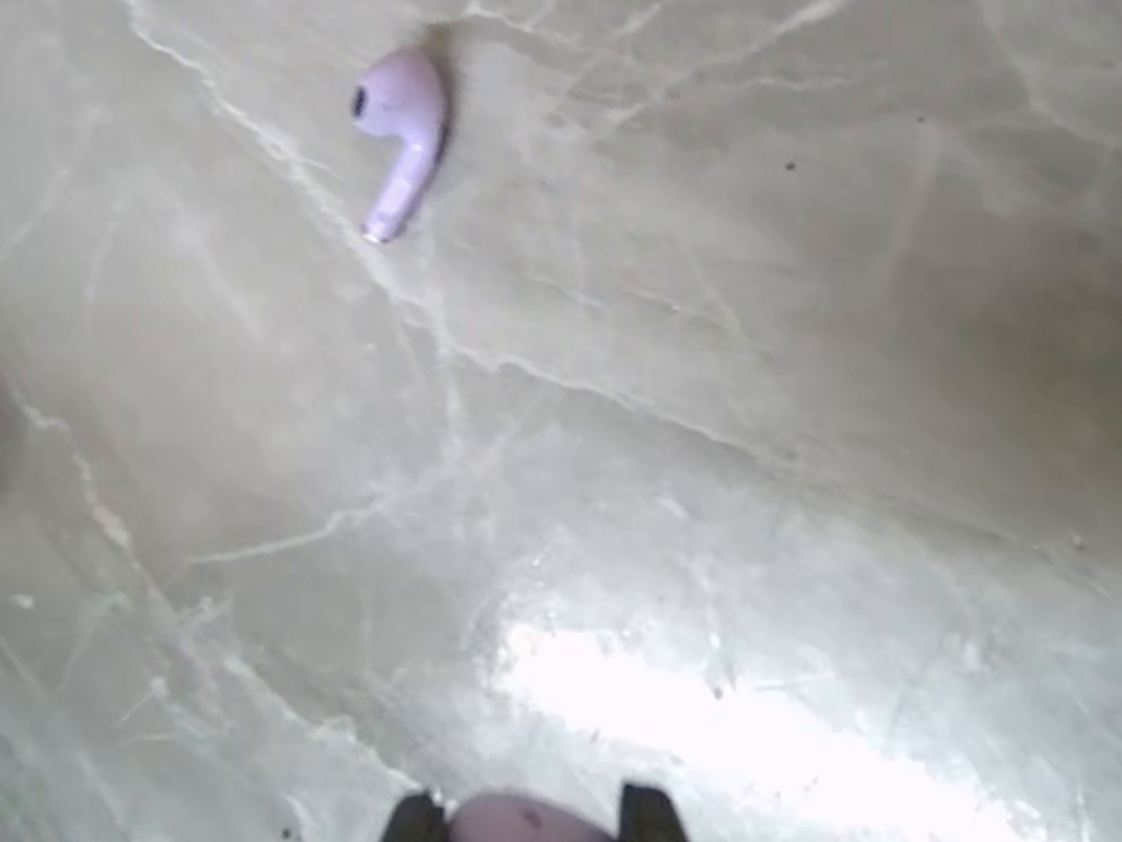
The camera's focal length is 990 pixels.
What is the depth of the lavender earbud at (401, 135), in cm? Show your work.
Real size ≈ 2.7 cm
Opposite edges: (393, 53), (410, 213)
Apparent size = √((410 − 393)² + (213 − 53)²) = 161 px
Depth = focal length × real size ÷ apparent size = 990 × 2.7 ÷ 161 = 16.6 cm
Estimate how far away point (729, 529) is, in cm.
16.0
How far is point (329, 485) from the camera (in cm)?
19.2
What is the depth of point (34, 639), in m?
0.228
